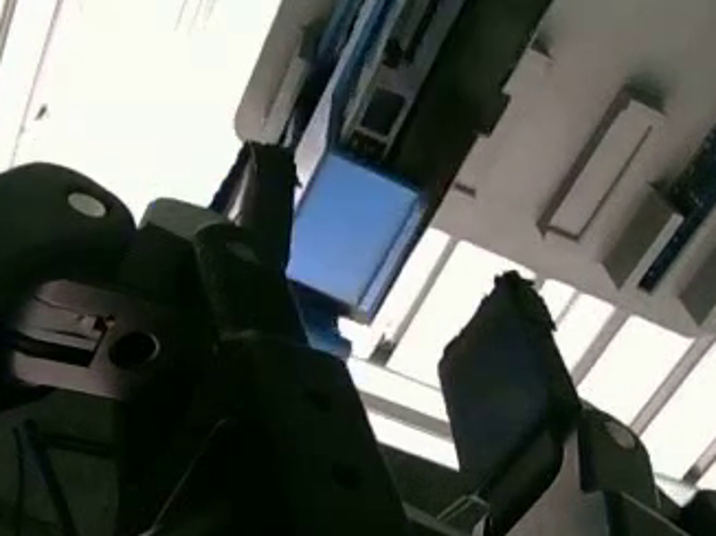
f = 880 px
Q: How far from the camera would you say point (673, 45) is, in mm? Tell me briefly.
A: The z-distance from the camera to point (673, 45) is 301mm.
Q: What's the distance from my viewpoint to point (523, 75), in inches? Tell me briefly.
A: From the lens, point (523, 75) is about 11.7in away.
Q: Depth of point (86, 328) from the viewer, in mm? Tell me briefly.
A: Point (86, 328) lies at roughly 101mm from the camera.
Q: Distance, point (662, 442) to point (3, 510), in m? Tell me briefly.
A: Point (3, 510) lies at a distance from point (662, 442) of about 1.270m.
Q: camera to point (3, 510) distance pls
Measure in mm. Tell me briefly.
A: The depth of point (3, 510) is 1389mm.
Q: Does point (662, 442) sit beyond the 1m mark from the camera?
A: No
